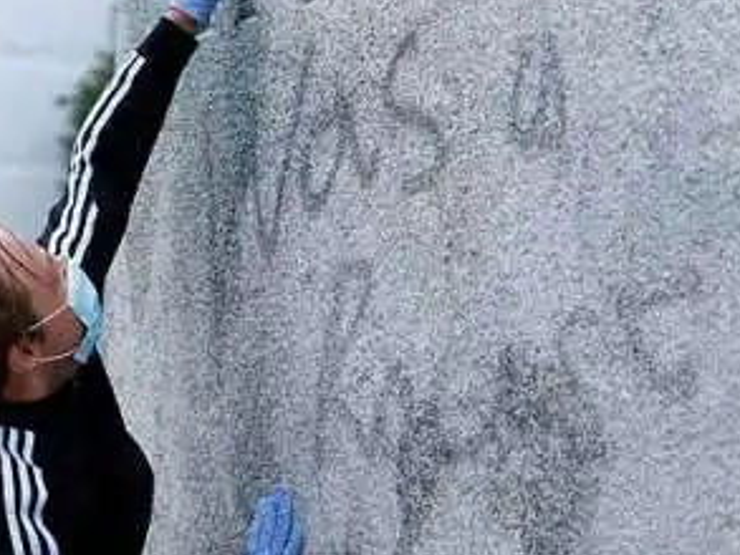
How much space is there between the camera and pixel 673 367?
8.72 ft

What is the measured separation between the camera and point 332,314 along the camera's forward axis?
3425 millimetres

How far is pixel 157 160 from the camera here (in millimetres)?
4008

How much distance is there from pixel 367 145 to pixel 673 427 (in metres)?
0.88

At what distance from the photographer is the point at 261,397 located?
11.9 ft

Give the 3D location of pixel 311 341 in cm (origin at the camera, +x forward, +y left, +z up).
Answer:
(347, 9, -10)

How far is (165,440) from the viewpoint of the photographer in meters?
3.90

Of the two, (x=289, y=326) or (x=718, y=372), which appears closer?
(x=718, y=372)

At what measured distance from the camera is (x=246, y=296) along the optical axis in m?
3.68

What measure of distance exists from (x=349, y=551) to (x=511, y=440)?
0.46 meters

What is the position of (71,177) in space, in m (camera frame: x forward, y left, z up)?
(3.58, 0.48, 0.16)

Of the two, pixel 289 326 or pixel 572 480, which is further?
pixel 289 326

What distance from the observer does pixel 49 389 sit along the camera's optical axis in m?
2.99

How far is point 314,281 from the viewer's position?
3477mm

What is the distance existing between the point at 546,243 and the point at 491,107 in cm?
24

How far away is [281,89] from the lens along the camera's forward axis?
11.8 feet

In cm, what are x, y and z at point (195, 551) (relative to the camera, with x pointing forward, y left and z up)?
(379, 29, -46)

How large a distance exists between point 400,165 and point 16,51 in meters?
46.8

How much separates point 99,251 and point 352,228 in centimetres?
44

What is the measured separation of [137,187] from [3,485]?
1.05 m
